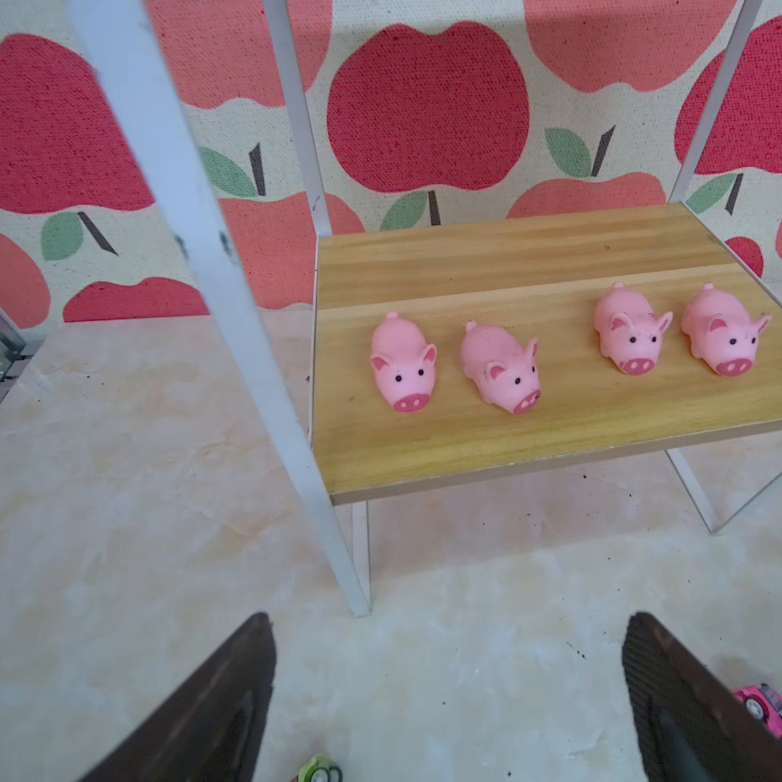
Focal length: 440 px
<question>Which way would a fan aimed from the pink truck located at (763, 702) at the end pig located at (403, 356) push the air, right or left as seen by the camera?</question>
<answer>left</answer>
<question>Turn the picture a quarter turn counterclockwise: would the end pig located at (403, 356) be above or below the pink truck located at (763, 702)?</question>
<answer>below</answer>
